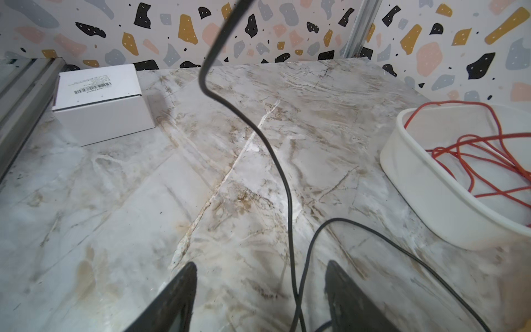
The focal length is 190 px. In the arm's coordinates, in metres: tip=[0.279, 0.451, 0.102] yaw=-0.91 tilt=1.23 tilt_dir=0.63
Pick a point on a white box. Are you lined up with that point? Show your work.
White box: pixel (100, 104)
Where the gripper would land, going straight down: (249, 303)
Offset right in the image ≈ -0.186 m
Offset up in the image ≈ 0.174 m
Image right, in the arm's axes = (cos(yaw), sin(yaw)) = (cos(-0.91), sin(-0.91)) = (0.614, -0.790)
Image up, in the arm's axes = (-sin(yaw), cos(yaw)) = (0.790, 0.614)
Move = offset right · image right + offset up · image up = -0.186 · (0.614, -0.790) + 0.174 · (0.790, 0.614) = (0.023, 0.254) m
New position = tip + move = (0.279, 0.451) + (0.023, 0.254) = (0.302, 0.705) m
Distance to move = √(0.023² + 0.254²) = 0.255 m
Lined up (within 0.02 m)? 0.255 ≥ 0.02, so no
